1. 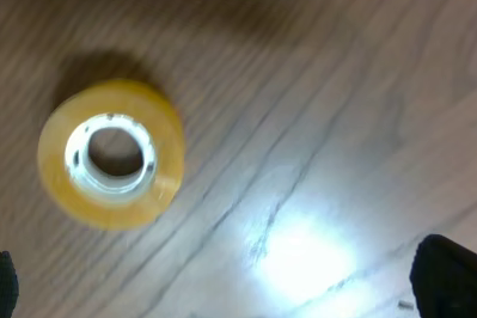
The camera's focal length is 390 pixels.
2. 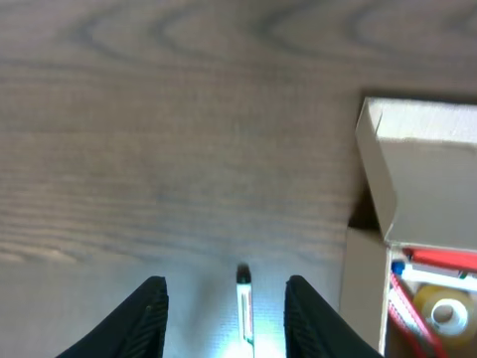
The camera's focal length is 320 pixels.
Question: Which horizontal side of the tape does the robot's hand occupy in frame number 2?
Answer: left

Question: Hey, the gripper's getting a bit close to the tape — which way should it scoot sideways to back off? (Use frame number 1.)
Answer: right

